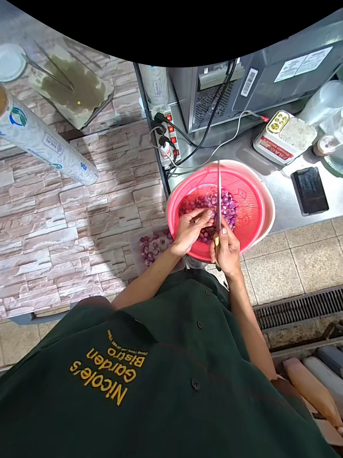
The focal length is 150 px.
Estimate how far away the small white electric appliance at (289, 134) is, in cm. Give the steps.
Opposite edges: (301, 119), (269, 160)
Real span across the line of sight ≈ 18.0 cm
Apparent span = √((301 - 269)² + (160 - 119)²) = 52 px
Depth = focal length × real span / apparent span = 150 × 18.0 / 52 = 51.9 cm
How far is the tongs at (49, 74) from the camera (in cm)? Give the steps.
Opposite edges: (34, 41), (73, 91)
Real span across the line of sight ≈ 25.2 cm
Apparent span = √((73 - 34)² + (91 - 41)²) = 63 px
Depth = focal length × real span / apparent span = 150 × 25.2 / 63 = 60.0 cm
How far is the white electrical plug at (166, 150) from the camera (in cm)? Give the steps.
Opposite edges: (166, 141), (170, 159)
Real span across the line of sight ≈ 6.4 cm
Apparent span = √((170 - 166)² + (159 - 141)²) = 18 px
Depth = focal length × real span / apparent span = 150 × 6.4 / 18 = 53.3 cm
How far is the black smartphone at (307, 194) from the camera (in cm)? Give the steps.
Opposite edges: (302, 169), (316, 214)
Real span across the line of sight ≈ 17.1 cm
Apparent span = √((316 - 302)² + (214 - 169)²) = 47 px
Depth = focal length × real span / apparent span = 150 × 17.1 / 47 = 54.6 cm
